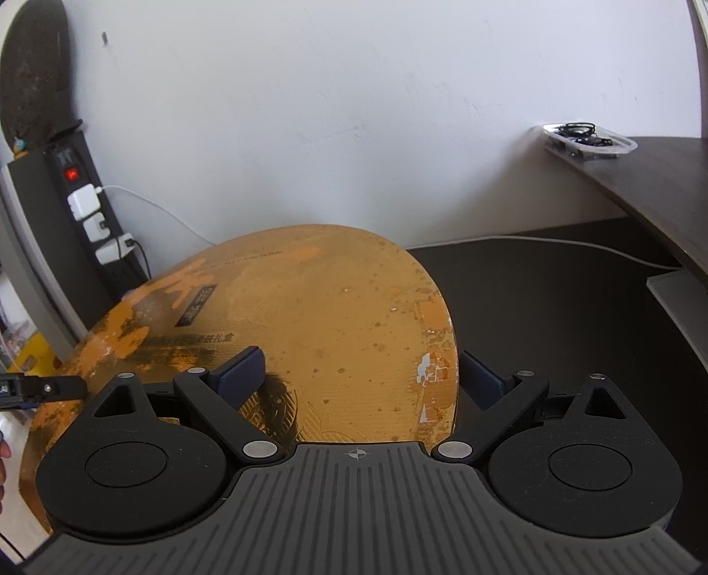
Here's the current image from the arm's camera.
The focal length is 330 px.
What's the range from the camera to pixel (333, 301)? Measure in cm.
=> Approximately 18 cm
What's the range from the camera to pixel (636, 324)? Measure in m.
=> Approximately 0.24 m
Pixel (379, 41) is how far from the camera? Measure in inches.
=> Approximately 13 in
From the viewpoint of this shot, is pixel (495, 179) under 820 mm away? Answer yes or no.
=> Yes
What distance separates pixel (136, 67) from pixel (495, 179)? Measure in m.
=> Approximately 0.60 m
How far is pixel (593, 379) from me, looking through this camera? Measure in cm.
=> Approximately 8 cm
